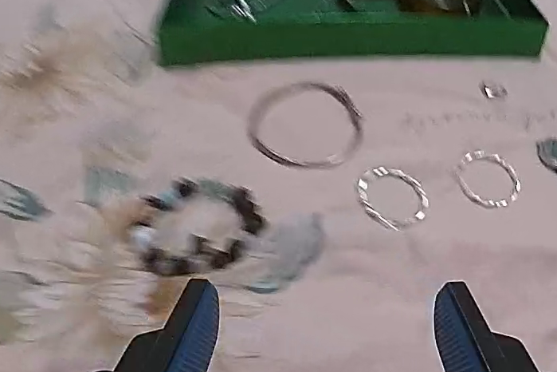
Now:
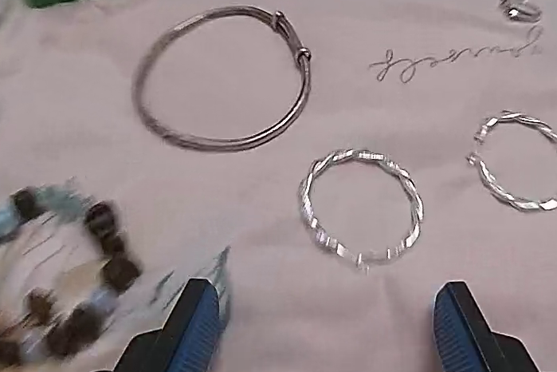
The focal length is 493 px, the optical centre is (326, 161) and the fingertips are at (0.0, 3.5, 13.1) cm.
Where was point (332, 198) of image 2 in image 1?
[374, 191]
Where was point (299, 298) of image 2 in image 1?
[357, 240]
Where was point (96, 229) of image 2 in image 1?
[240, 202]
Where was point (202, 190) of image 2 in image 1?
[297, 185]
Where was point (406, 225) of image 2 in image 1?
[417, 208]
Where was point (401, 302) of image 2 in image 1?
[414, 245]
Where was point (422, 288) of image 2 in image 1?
[426, 239]
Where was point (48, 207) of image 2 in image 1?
[201, 190]
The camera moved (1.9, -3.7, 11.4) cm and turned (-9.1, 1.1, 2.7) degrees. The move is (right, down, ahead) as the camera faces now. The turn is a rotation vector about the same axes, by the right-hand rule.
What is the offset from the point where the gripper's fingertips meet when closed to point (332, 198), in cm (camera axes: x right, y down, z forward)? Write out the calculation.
Match in image 1: (374, 191)
Lens distortion: small
With the camera's turn undone = (374, 191) rotated by (9.1, -1.1, -2.7) degrees = (364, 110)
Shift in y = 110 - 198 = -88 px
Pixels from centre = 110 - 161 = -51 px
Depth = (focal length · move down - pixels from centre · move ahead) / shift = (493 · (-3.7) - (-51) · 11.4) / (-88) = (-1824.1 - (-581.4)) / (-88) = -1242.7 / (-88) = 14.1 cm
Right of the camera = (x - centre x) · depth / focal length = (332 - 326) · 14.1 / 493 = 0.2 cm
Down from the camera = (y - centre y) · depth / focal length = (198 - 161) · 14.1 / 493 = 1.1 cm
Offset = (right, down, depth) - fingertips = (0.2, 1.1, 14.1) - (0.0, 3.5, 13.1) = (0.2, -2.4, 1.0) cm
Between the fingers? no
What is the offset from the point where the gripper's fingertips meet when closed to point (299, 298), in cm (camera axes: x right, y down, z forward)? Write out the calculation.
Match in image 1: (357, 240)
Lens distortion: small
With the camera's turn undone = (357, 240) rotated by (9.1, -1.1, -2.7) degrees = (349, 160)
Shift in y = 160 - 298 = -138 px
Pixels from centre = 160 - 161 = -1 px
Depth = (focal length · move down - pixels from centre · move ahead) / shift = (493 · (-3.7) - (-1) · 11.4) / (-138) = (-1824.1 - (-11.4)) / (-138) = -1812.7 / (-138) = 13.1 cm
Right of the camera = (x - centre x) · depth / focal length = (299 - 326) · 13.1 / 493 = -0.7 cm
Down from the camera = (y - centre y) · depth / focal length = (298 - 161) · 13.1 / 493 = 3.6 cm
Offset = (right, down, depth) - fingertips = (-0.7, 3.6, 13.1) - (0.0, 3.5, 13.1) = (-0.7, 0.1, 0.0) cm
Between the fingers? yes
